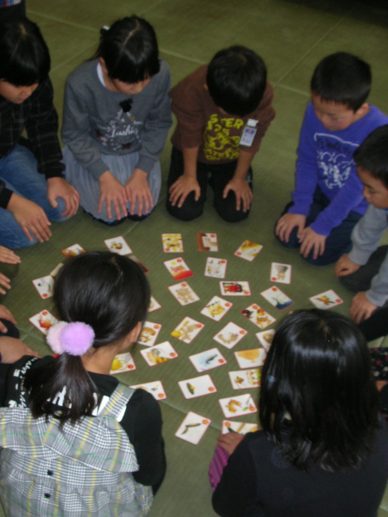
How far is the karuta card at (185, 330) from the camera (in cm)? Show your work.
Endpoints: (196, 320), (179, 340)
Real span: about 11.4 cm
Apparent span = sqrt((196 - 179)^2 + (340 - 320)^2) = 26 px
Focal length: about 560 px
Depth = focal length * real span / apparent span = 560 * 11.4 / 26 = 245.5 cm
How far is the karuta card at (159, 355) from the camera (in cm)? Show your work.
Endpoints: (144, 359), (173, 348)
Real span: about 13.2 cm
Apparent span = sqrt((173 - 144)^2 + (359 - 348)^2) = 31 px
Depth = focal length * real span / apparent span = 560 * 13.2 / 31 = 238.5 cm
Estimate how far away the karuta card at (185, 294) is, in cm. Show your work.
Endpoints: (168, 287), (199, 299)
Real span: about 15.7 cm
Apparent span = sqrt((199 - 168)^2 + (299 - 287)^2) = 33 px
Depth = focal length * real span / apparent span = 560 * 15.7 / 33 = 266.4 cm
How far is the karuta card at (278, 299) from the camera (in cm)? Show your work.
Endpoints: (267, 288), (287, 306)
Real span: about 12.3 cm
Apparent span = sqrt((287 - 267)^2 + (306 - 288)^2) = 27 px
Depth = focal length * real span / apparent span = 560 * 12.3 / 27 = 255.1 cm
